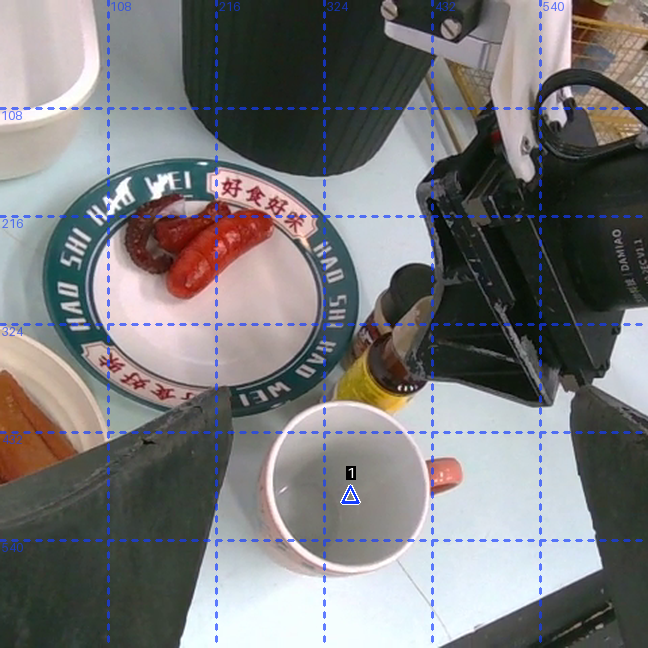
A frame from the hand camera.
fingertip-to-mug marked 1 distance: 21.5 centimeters
